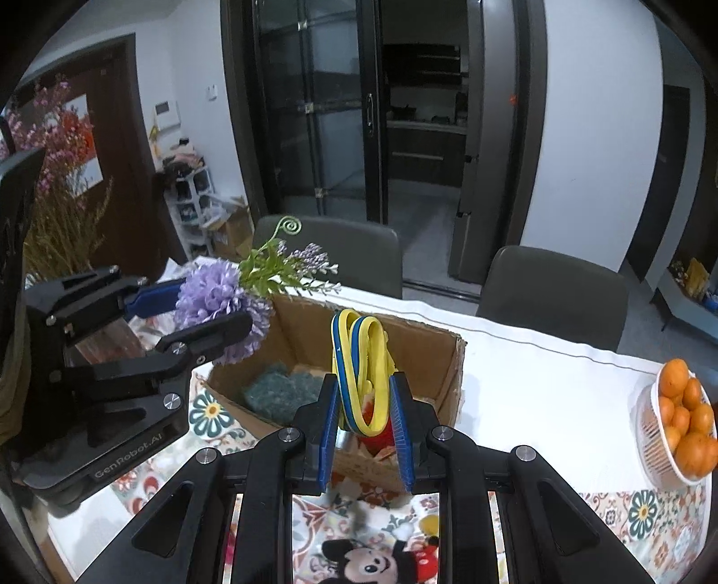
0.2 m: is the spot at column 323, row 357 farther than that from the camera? yes
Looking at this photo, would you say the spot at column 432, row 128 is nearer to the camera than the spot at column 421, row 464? no
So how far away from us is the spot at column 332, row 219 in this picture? approximately 0.56 m
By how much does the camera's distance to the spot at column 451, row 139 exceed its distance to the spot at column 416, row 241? approximately 0.33 m
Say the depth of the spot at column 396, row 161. approximately 2.87 m
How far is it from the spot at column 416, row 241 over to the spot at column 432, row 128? approximately 1.47 m
